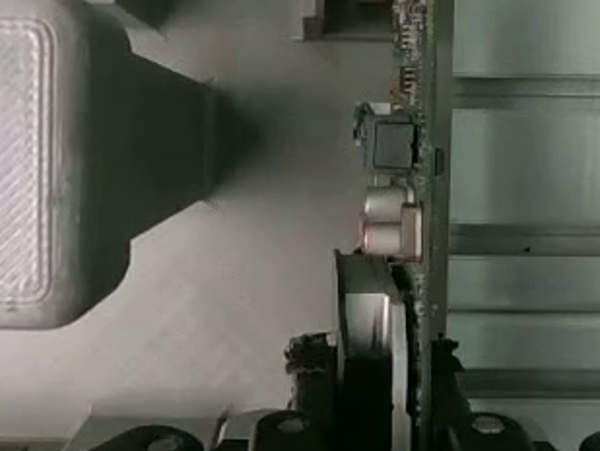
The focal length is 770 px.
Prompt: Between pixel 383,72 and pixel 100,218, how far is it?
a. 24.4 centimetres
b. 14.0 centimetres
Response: b

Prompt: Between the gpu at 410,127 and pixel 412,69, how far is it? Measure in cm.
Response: 1.2 centimetres

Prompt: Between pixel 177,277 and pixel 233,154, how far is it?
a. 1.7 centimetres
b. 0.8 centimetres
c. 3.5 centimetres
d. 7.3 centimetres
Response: c

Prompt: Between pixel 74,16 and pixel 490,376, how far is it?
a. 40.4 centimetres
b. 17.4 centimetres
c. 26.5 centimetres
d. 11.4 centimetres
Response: b

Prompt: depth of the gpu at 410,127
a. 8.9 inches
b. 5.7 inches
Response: b

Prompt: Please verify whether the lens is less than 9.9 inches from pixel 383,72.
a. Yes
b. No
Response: a

